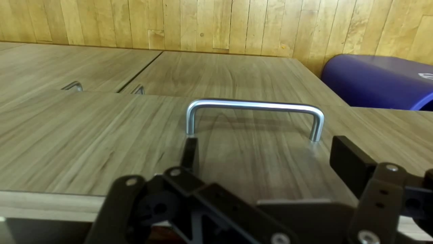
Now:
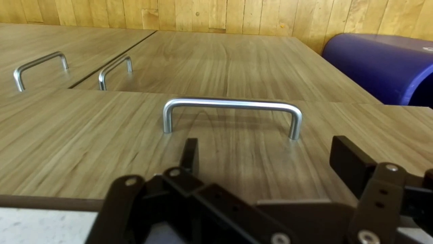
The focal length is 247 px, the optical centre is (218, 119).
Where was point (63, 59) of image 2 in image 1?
[79, 87]
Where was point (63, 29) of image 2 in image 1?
[73, 50]
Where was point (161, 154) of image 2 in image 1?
hidden
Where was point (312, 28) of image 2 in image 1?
[312, 49]
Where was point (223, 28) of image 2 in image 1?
[226, 49]
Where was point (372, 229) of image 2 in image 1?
on the gripper
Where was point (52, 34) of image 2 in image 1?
[63, 56]
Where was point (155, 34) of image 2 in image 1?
[161, 56]
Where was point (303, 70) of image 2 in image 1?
[306, 97]
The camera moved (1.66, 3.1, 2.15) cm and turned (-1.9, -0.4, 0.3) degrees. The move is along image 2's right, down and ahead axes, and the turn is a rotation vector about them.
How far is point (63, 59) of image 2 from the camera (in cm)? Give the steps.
In image 1: (79, 87)
Lens distortion: small
With the camera's turn undone = (79, 87) rotated by (1.9, 0.4, -0.3) degrees = (80, 80)
Parallax in y = 80 - 59 = 21 px
Pixels from centre = 80 - 119 = -39 px
Depth = (focal length * move down - pixels from centre * move ahead) / parallax = (247 * 3.1 - (-39) * 2.15) / 21 = (765.7 - (-83.85)) / 21 = 849.55 / 21 = 40.5 cm
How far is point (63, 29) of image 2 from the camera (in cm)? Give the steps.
In image 1: (73, 50)
Lens distortion: small
With the camera's turn undone = (73, 50) rotated by (1.9, 0.4, -0.3) degrees = (74, 42)
Parallax in y = 42 - 29 = 13 px
Pixels from centre = 42 - 119 = -77 px
Depth = (focal length * move down - pixels from centre * move ahead) / parallax = (247 * 3.1 - (-77) * 2.15) / 13 = (765.7 - (-165.55)) / 13 = 931.25 / 13 = 71.6 cm
